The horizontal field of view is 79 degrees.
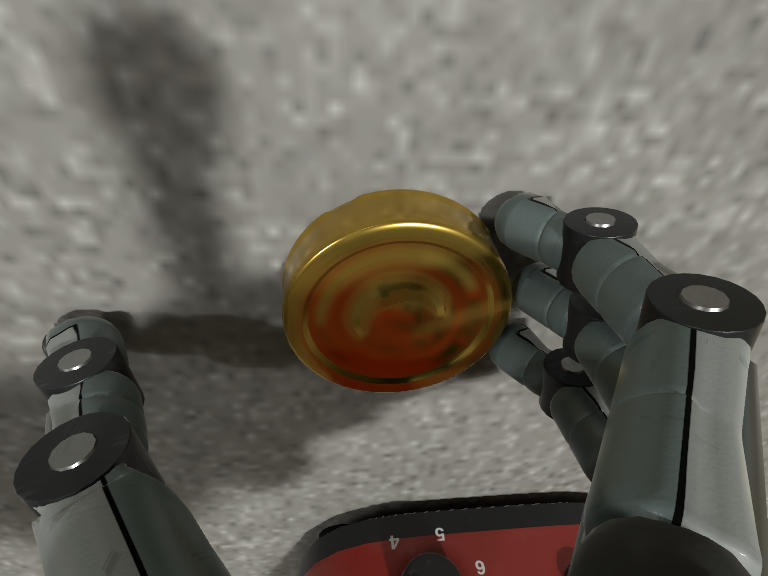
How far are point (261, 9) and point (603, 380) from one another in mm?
93

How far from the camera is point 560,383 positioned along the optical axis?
109 mm

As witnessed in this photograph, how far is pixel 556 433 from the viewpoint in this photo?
0.181 meters

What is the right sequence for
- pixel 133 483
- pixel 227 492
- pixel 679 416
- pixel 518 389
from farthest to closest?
pixel 227 492, pixel 518 389, pixel 133 483, pixel 679 416

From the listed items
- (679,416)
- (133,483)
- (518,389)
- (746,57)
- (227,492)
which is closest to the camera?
(679,416)

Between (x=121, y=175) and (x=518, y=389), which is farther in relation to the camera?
(x=518, y=389)

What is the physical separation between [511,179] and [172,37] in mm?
76

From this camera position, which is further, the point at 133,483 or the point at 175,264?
the point at 175,264

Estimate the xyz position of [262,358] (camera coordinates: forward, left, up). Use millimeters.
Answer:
(139, 36, -21)

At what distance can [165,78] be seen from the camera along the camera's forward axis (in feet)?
0.289

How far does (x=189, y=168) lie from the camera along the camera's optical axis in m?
0.100

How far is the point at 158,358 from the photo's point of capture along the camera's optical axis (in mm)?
134

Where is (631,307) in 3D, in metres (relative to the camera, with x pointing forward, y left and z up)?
(0.073, -0.039, -0.003)

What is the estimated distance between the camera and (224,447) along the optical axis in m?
0.165

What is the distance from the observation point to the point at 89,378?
0.094 m

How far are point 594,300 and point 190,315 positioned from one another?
3.93 inches

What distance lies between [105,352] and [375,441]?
101mm

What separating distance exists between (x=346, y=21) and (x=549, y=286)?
0.234ft

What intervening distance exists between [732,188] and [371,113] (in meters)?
0.094

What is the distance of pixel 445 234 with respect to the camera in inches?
3.95

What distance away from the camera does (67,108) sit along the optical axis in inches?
3.53

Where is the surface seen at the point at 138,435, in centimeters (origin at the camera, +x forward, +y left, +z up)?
(8.9, 4.7, -2.8)
